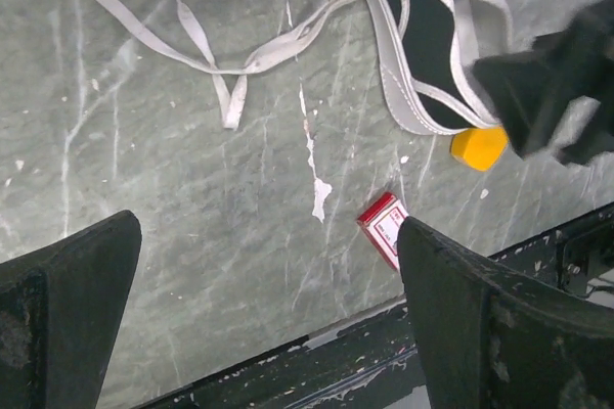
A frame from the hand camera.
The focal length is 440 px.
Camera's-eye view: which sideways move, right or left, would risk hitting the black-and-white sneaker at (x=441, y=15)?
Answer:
right
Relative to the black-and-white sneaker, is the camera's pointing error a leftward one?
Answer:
yes
